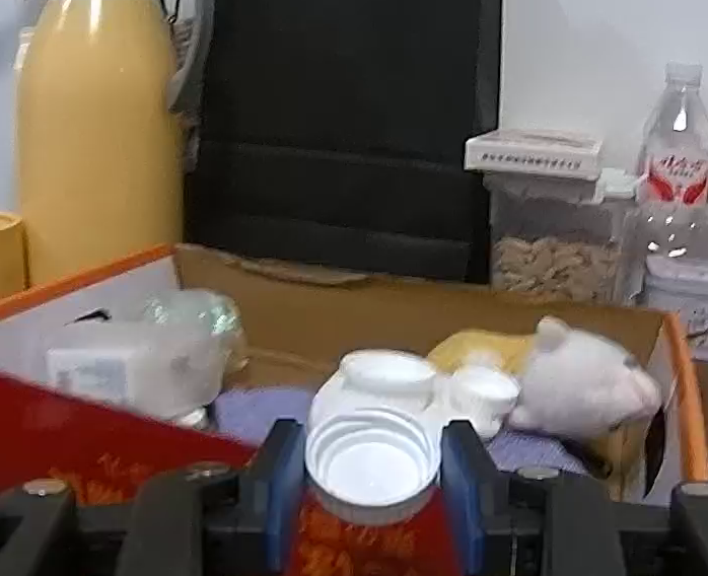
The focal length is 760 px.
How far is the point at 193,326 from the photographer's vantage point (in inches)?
15.18

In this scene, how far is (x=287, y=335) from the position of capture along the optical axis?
19.11 inches

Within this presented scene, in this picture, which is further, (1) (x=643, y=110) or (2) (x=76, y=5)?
(1) (x=643, y=110)

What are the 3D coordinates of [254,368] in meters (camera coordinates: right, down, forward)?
(-0.064, 0.052, 0.478)

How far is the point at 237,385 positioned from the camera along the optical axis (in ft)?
1.48

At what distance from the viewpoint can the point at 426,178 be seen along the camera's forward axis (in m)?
0.59

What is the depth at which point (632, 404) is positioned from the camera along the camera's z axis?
0.990ft

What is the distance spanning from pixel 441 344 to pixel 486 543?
0.31 m

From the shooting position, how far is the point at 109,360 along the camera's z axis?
34.3cm

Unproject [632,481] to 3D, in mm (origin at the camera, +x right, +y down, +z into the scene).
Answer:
(131, 92, 331)

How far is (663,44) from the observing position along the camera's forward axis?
609 mm

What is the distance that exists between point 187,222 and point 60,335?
314 mm

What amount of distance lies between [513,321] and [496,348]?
5.2cm

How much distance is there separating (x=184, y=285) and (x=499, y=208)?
246 mm

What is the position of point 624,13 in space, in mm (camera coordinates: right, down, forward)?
(242, -245, 615)

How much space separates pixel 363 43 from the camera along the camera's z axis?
0.59m

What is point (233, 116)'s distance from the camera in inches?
25.66

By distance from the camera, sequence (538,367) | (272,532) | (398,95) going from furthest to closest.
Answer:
(398,95) → (538,367) → (272,532)

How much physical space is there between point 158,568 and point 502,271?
1.735ft

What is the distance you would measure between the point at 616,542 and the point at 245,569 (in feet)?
0.15

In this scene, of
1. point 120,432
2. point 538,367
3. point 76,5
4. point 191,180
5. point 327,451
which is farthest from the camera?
point 191,180

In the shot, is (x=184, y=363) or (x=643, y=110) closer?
(x=184, y=363)

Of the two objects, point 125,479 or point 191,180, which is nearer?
point 125,479
